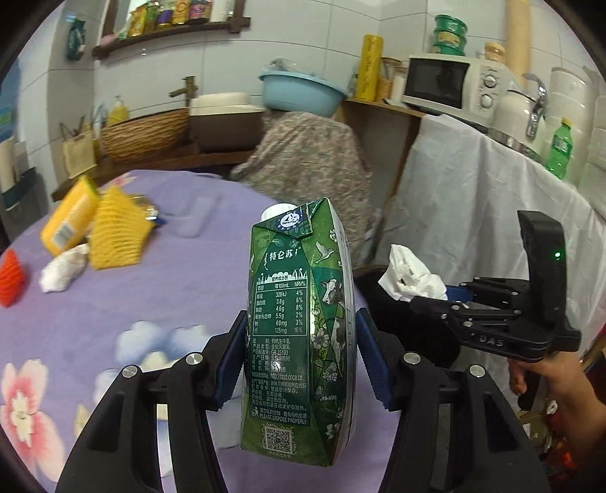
the point at [392, 345] observed depth	8.5 cm.
how much farther the point at [342, 146] is than the point at [144, 129]	23.3 cm.
camera-nearest of the point at [127, 266] and the point at [418, 156]	The point at [127, 266].
line length the point at [418, 156] to the point at [342, 146]	26.7 cm.
the point at [307, 128] depth	66.0 cm.
measured depth of the point at [358, 118]	110.4 cm.
